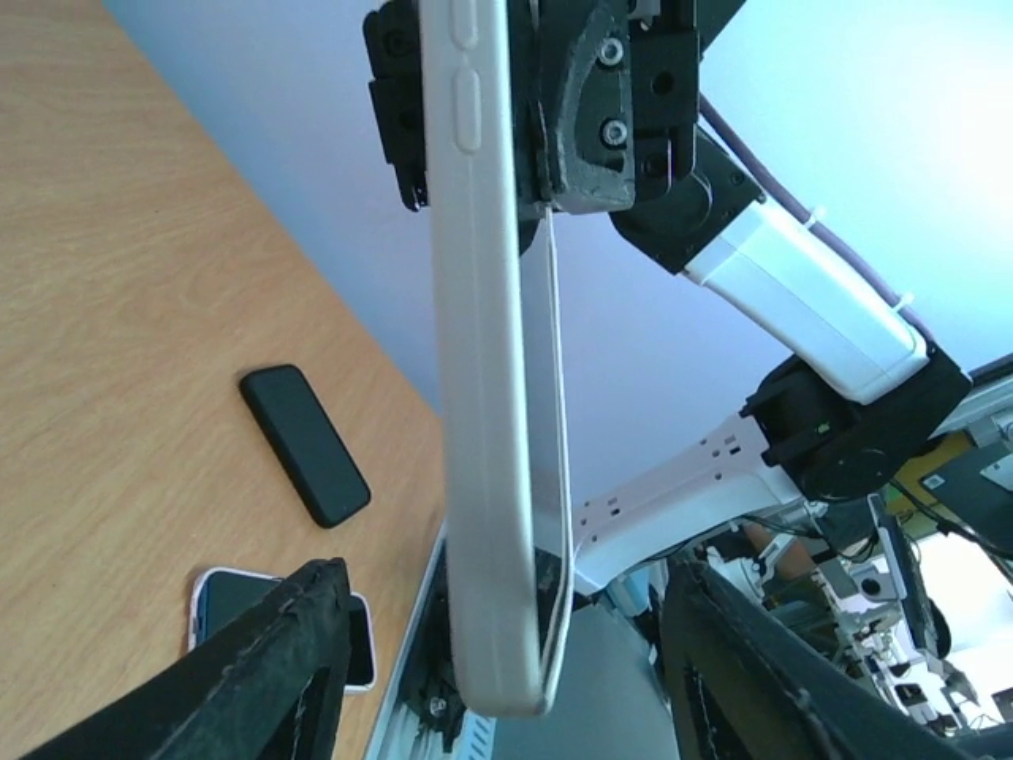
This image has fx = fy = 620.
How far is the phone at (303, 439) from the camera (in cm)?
54.7
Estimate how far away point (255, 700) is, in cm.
6.7
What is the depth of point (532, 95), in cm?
12.2
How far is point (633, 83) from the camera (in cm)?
19.4
